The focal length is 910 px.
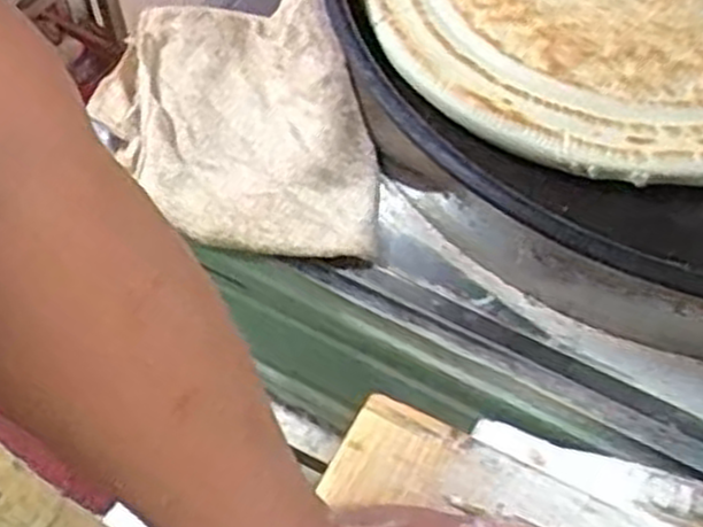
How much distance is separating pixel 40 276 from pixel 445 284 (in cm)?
29.3

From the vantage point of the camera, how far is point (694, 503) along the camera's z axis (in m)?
0.422

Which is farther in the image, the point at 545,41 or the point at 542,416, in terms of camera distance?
the point at 545,41

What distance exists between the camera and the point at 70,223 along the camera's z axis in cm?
25.1

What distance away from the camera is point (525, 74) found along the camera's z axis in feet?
1.782

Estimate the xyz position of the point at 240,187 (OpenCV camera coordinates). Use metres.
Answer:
(-0.064, -0.044, 0.527)

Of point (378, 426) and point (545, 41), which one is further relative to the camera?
point (545, 41)

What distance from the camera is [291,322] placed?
57.8 centimetres

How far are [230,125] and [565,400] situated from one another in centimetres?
25.2

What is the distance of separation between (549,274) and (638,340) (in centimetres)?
5.9

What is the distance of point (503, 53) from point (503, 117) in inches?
2.17

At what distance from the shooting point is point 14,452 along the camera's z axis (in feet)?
4.319

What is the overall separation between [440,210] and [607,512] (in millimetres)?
191

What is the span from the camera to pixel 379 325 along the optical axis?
0.520 m

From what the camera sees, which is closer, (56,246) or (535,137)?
(56,246)

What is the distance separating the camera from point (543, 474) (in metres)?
0.448

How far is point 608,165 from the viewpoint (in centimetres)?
50.8

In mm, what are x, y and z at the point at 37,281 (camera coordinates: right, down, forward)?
(-88, 5, 258)

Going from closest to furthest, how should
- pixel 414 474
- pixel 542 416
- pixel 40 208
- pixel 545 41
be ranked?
pixel 40 208 < pixel 414 474 < pixel 542 416 < pixel 545 41

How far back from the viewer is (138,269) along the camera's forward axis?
0.277m

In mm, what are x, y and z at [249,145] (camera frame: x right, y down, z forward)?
(-61, -71, 541)

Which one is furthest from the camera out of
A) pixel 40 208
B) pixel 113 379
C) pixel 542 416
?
pixel 542 416

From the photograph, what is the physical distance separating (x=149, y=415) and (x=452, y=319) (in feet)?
0.797
